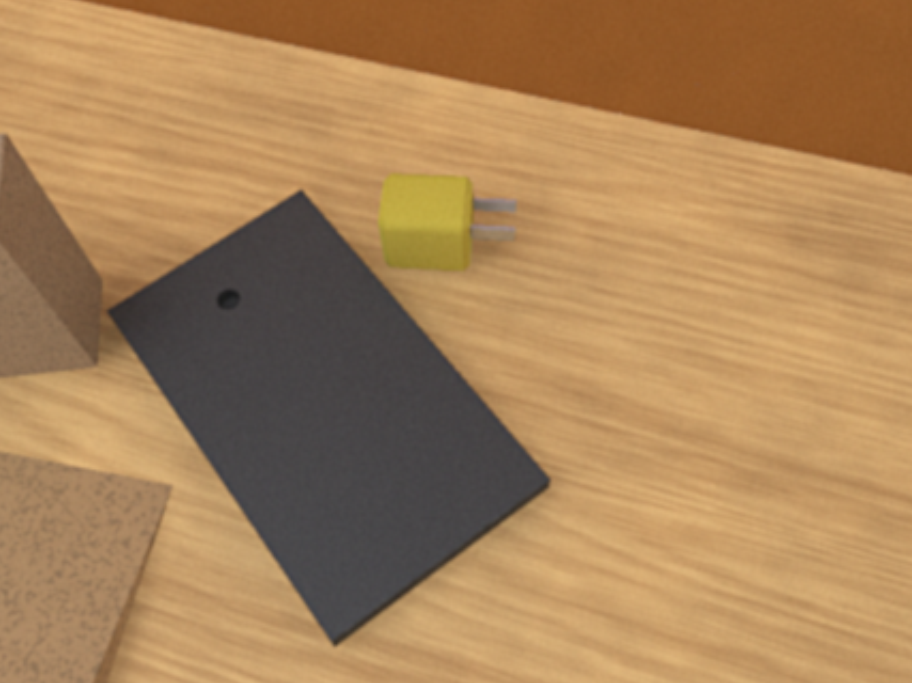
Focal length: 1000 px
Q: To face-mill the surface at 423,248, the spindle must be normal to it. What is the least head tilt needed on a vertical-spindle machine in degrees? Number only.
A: 90
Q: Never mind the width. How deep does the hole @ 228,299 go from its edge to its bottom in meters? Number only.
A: 0.007
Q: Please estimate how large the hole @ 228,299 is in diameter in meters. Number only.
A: 0.010
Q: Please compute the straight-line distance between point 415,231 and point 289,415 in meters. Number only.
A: 0.083
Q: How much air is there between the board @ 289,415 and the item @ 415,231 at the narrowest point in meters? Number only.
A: 0.008
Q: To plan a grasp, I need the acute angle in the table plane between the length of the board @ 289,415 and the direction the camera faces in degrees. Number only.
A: 35
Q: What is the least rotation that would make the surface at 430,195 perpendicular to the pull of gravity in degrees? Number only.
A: 0
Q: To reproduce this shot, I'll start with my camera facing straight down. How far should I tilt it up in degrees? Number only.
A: 27
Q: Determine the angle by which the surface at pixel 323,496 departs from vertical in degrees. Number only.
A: 90
